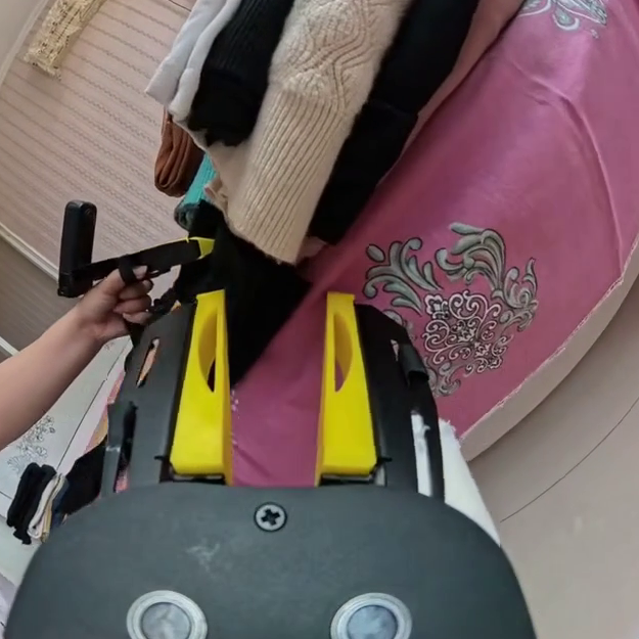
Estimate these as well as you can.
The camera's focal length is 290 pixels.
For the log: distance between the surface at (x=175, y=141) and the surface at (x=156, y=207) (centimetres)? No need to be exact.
183 centimetres
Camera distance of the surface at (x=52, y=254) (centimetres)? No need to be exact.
177 centimetres
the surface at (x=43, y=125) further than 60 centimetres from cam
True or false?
True
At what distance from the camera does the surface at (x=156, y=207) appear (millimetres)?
1829 millimetres
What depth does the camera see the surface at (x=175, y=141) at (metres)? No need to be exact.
0.38 metres
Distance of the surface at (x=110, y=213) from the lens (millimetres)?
1758 millimetres
